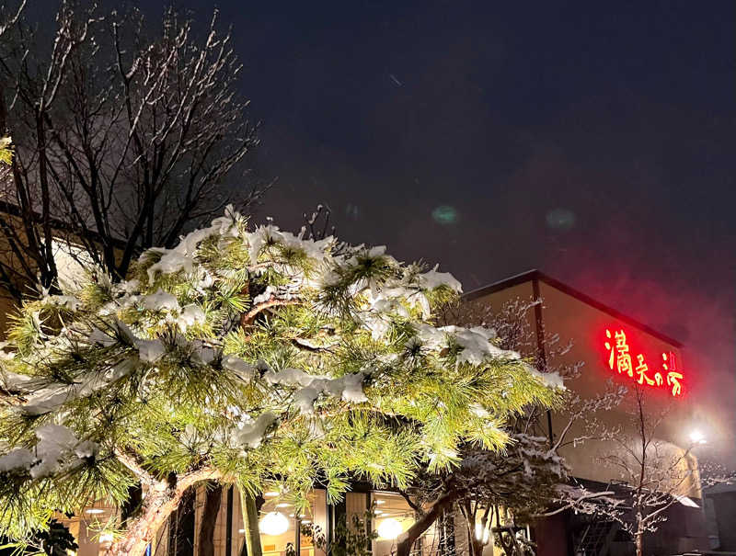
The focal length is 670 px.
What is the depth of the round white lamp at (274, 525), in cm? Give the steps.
Endpoints: (259, 523), (289, 523)
Real size ≈ 35.9 cm
Apparent size = 289 - 259 = 30 px
Depth = focal length × real size / apparent size = 670 × 35.9 / 30 = 801.8 cm
